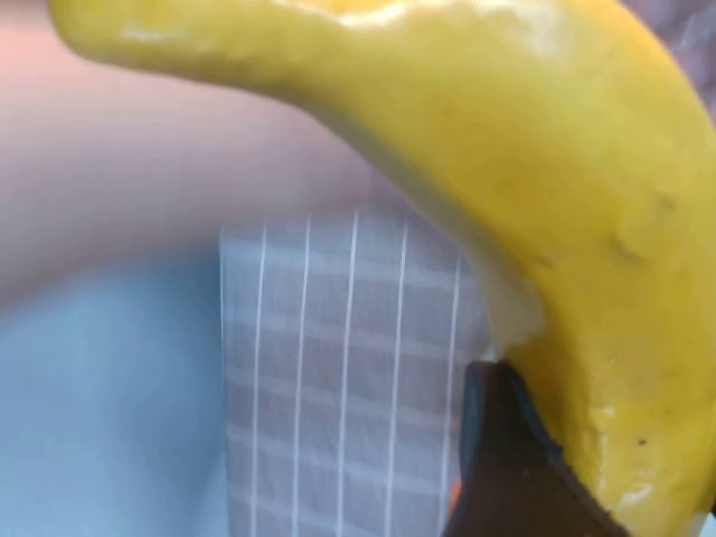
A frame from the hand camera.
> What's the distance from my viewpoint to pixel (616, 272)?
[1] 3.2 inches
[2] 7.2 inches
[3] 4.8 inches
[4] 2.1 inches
1
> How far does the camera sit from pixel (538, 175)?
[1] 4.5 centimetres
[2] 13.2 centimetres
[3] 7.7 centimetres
3
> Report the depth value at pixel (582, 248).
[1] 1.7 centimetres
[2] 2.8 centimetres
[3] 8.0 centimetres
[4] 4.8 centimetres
3
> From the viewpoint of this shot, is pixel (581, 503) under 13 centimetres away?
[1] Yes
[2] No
1
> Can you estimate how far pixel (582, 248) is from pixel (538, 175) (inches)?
0.4 inches.
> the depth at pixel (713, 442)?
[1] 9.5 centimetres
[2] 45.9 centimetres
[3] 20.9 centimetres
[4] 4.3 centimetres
1
